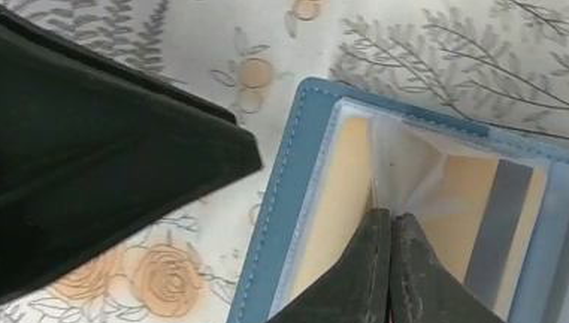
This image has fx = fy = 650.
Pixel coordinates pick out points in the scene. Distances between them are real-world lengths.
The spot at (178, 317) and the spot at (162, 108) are 97 mm apart.
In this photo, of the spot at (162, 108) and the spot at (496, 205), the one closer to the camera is the spot at (496, 205).
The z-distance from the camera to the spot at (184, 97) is 201 mm.
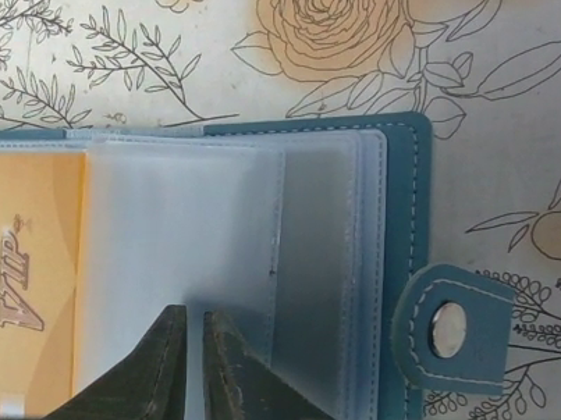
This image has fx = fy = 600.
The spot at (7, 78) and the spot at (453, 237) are 146 mm apart.
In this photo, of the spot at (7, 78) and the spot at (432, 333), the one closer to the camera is the spot at (432, 333).
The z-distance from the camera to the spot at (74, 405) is 82 mm.
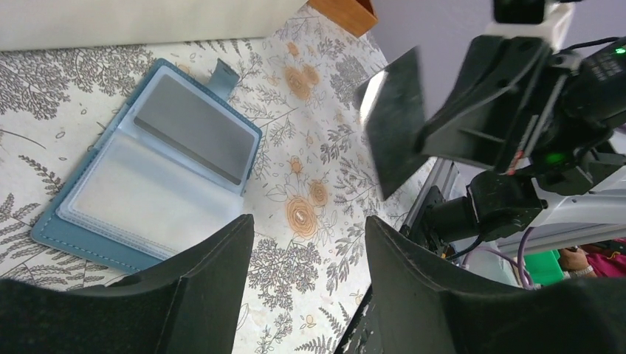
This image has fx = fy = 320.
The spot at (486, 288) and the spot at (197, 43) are 303 mm apart.
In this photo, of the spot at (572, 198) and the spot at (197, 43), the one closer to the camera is the spot at (197, 43).
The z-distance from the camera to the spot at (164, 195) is 202 mm.
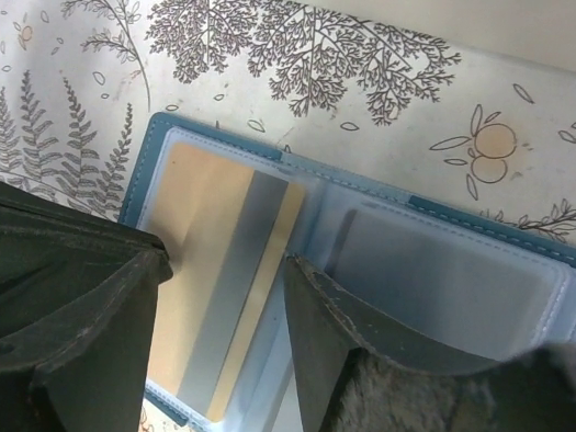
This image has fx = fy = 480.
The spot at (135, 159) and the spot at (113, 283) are 89 mm apart.
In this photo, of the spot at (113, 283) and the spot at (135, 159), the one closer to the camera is the spot at (113, 283).
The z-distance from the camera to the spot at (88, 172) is 197 mm.
